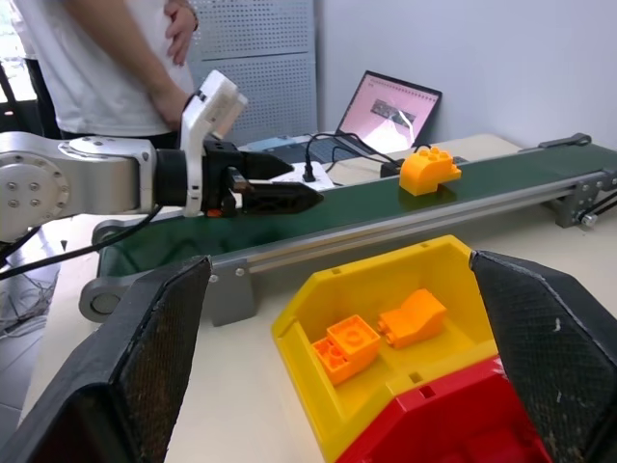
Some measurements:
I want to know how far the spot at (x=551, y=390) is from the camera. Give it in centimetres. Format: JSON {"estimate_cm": 7.0}
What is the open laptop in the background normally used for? It is normally used for computing tasks such as running programs, typing and viewing things on a screen.
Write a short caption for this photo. A robot arm reaches over a green conveyor belt beside a yellow bin of orange toy blocks.
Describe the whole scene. A pale table holds a conveyor with a green belt, along with a yellow bin and a red bin. A white and grey robot arm with a black gripper reaches over the belt, where an orange toy block sits, and more orange blocks lie in the yellow bin. Behind the table are an open laptop, some cables and someone in a white shirt.
